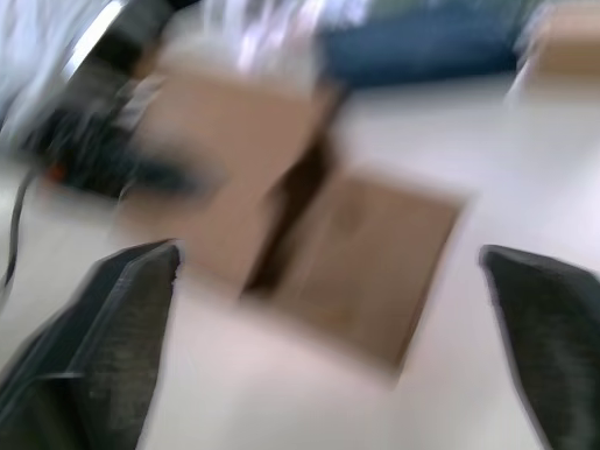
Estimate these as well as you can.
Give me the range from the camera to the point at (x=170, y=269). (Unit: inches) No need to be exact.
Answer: 4
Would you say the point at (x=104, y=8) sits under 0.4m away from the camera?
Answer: yes
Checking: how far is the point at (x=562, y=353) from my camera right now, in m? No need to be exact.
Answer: 0.07
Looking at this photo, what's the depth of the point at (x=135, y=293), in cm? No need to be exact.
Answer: 7
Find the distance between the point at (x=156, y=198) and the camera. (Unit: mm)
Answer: 211
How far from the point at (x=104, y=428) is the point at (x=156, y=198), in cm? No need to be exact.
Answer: 16
